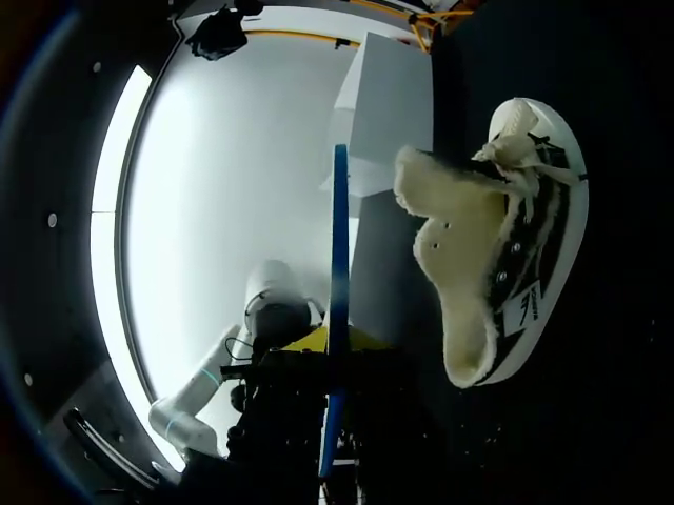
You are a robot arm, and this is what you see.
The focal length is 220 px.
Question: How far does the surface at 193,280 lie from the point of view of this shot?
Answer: 998 millimeters

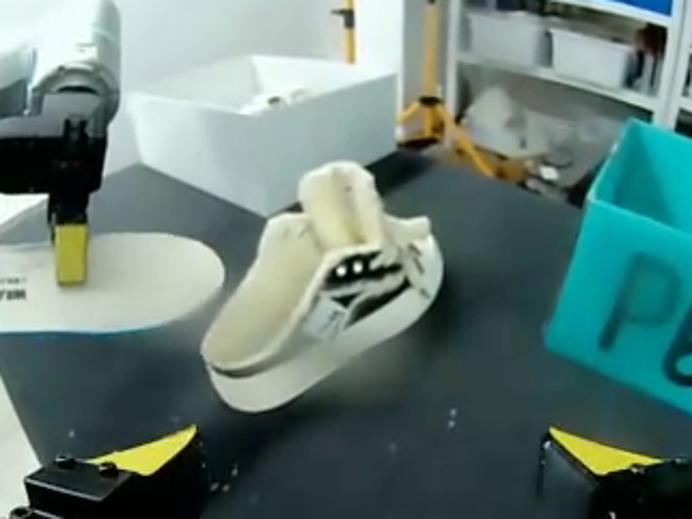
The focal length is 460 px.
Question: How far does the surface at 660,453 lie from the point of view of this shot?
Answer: 276 millimeters

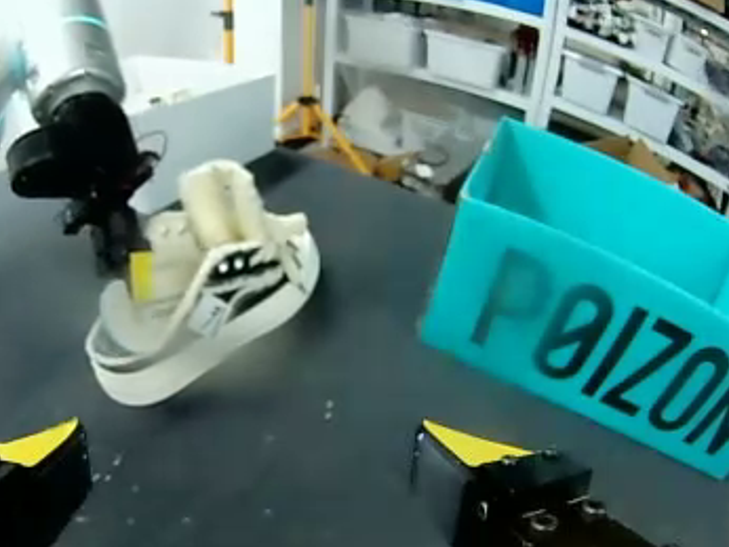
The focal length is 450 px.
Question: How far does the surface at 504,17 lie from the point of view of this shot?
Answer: 1836 millimeters

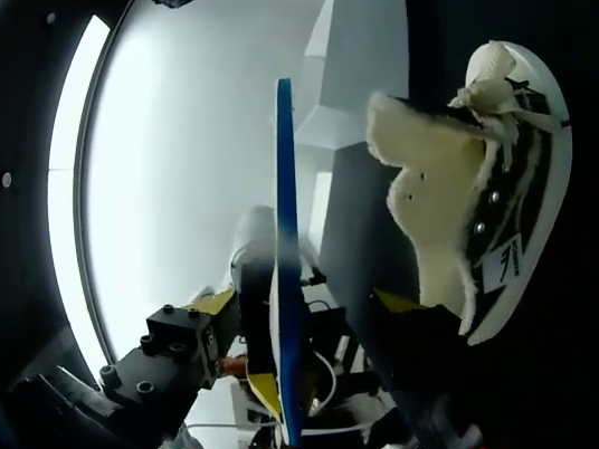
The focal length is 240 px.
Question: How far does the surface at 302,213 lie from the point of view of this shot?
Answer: 1559 millimeters

